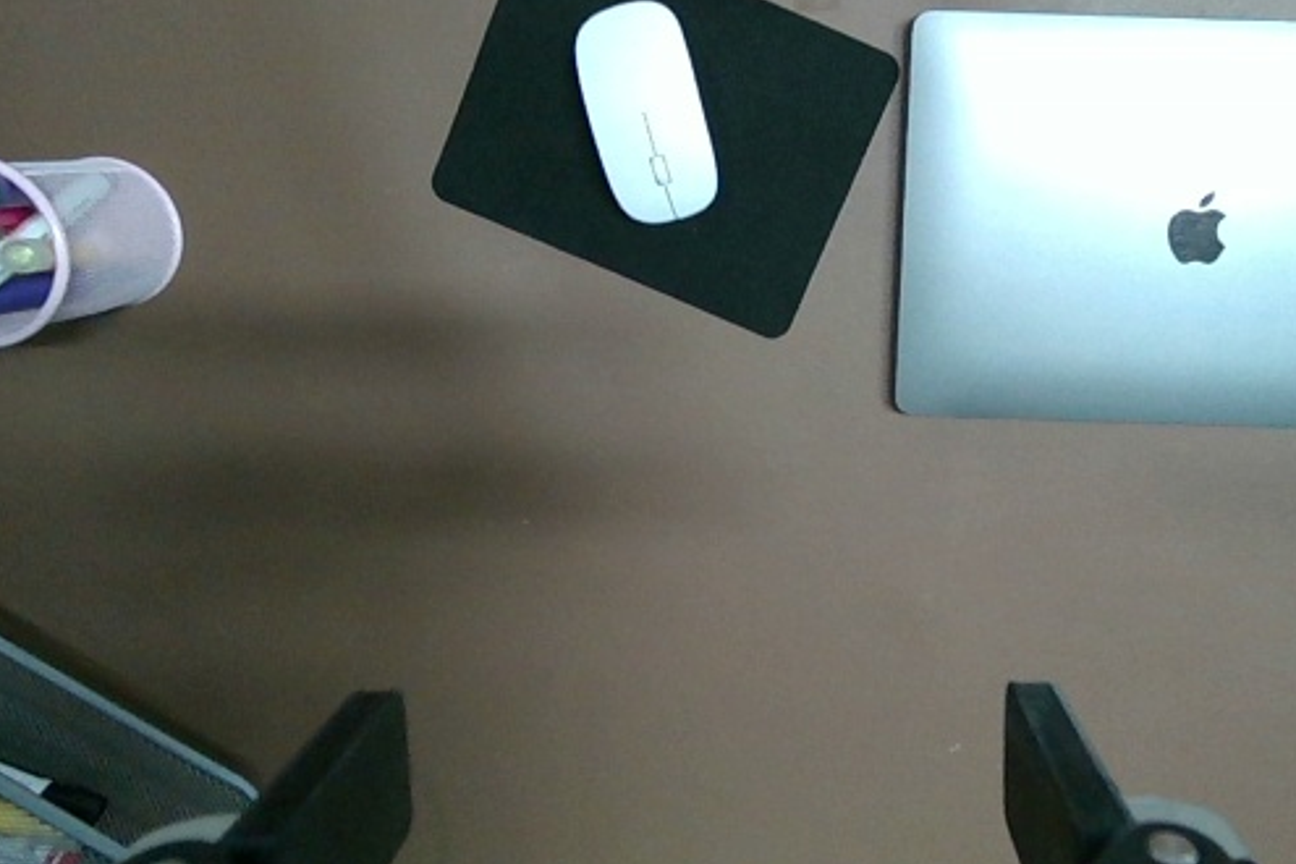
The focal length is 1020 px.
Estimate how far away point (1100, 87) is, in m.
0.52
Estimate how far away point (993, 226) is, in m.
0.53
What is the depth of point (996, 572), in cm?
56.9
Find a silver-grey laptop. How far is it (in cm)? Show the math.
Position in the image: (1171, 221)
Endpoints: (1194, 423), (1207, 20)
Span in pixels = √((1207 - 1194)² + (423 - 20)²) = 403 px
Actual span ≈ 21.0 cm
Distance = focal length · actual span / span in pixels = 1020 · 21.0 / 403 = 53.2 cm
